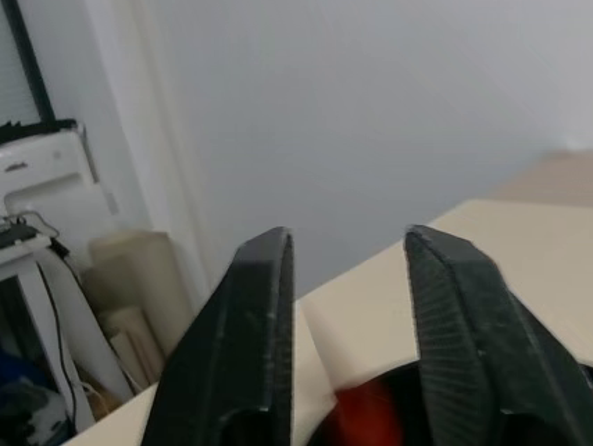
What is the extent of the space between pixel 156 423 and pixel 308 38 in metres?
0.907

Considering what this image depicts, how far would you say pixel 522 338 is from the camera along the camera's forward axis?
0.218 ft

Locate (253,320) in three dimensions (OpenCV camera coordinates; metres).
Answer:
(-0.005, 0.012, 0.070)

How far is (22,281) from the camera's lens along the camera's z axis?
1.041 m

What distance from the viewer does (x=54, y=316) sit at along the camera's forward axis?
1.103 m

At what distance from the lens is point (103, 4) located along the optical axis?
1.240m

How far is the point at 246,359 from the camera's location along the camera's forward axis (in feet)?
0.213

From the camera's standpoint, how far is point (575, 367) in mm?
64

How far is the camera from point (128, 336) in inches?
52.06

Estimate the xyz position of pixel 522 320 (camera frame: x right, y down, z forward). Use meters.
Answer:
(0.028, 0.012, 0.069)

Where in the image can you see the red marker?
[364,431]

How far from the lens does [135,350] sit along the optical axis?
4.376 feet
